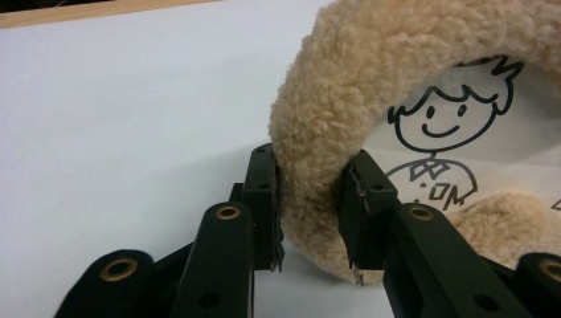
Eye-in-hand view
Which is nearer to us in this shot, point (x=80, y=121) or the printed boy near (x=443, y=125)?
printed boy near (x=443, y=125)
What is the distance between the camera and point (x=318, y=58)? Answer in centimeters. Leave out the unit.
8.5
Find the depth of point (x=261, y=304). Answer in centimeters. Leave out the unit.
12.9
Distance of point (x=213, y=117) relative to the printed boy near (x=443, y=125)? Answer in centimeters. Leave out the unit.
14.3
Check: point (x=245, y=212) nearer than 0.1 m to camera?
Yes
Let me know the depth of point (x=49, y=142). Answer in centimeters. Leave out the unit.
17.8
